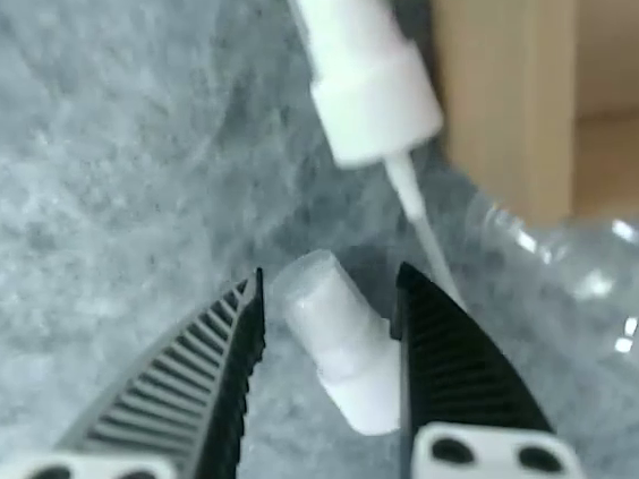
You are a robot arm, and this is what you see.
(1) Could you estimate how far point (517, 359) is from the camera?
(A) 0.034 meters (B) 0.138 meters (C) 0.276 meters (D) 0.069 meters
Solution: B
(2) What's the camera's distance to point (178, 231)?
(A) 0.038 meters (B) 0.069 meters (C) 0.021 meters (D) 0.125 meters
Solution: D
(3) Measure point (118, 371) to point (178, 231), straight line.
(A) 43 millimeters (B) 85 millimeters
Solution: A
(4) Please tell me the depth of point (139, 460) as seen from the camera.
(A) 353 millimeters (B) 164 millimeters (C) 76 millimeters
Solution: C
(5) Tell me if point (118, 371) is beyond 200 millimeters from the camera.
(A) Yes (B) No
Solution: B
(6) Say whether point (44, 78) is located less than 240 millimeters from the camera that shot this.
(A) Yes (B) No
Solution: A
